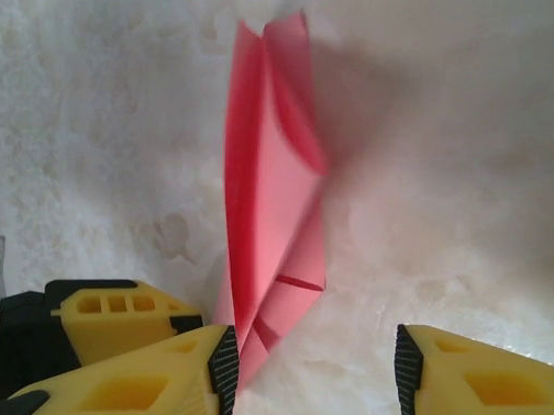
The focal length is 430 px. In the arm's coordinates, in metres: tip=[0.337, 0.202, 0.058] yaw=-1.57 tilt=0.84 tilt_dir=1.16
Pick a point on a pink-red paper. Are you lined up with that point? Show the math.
Pink-red paper: at (274, 156)
Spot straight below the gripper: (430, 286)
Gap right in the picture ≈ -0.062 m
Gap up in the picture ≈ 0.035 m
Picture right, in the arm's axes = (cos(yaw), sin(yaw)) = (cos(-1.57), sin(-1.57)) = (0.001, -1.000)
Picture up, in the arm's axes = (-sin(yaw), cos(yaw)) = (1.000, 0.001)
Move = gap right · picture right + gap up · picture up = -0.062 · (0.001, -1.000) + 0.035 · (1.000, 0.001) = (0.035, 0.062) m
Target = tip + move = (0.337, 0.202) + (0.035, 0.062) = (0.372, 0.264) m
Length of the move = √(0.035² + 0.062²) = 0.071 m
Lined up (within 0.02 m)? 0.071 ≥ 0.02, so no
